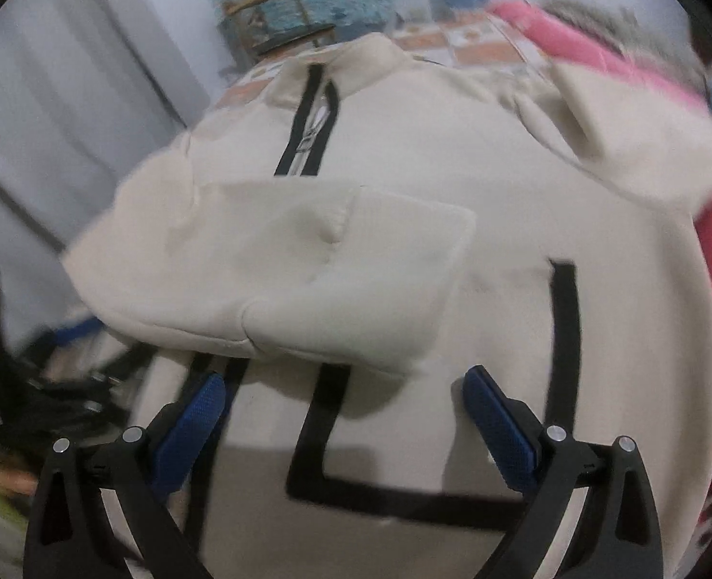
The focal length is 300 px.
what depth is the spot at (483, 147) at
18.0 centimetres.

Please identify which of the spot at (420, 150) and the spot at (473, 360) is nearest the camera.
The spot at (473, 360).

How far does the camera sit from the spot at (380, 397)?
12.3 centimetres.

